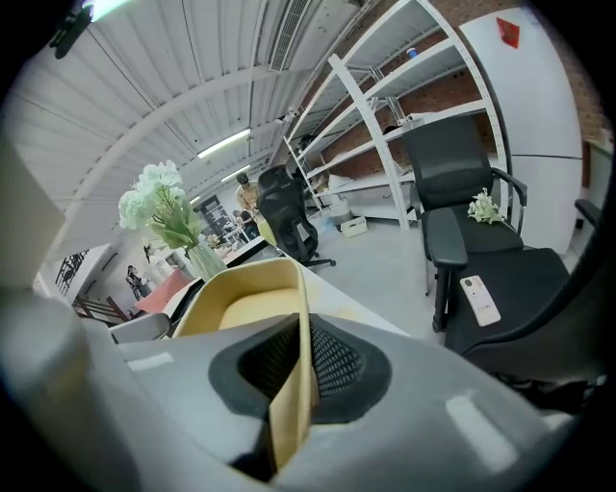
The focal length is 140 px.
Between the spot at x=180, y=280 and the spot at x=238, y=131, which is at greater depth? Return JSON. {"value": "spot at x=238, y=131"}
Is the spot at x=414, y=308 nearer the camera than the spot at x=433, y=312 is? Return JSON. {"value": false}
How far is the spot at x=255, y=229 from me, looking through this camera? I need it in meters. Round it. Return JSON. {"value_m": 4.1}
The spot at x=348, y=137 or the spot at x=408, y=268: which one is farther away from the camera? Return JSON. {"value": "spot at x=348, y=137"}
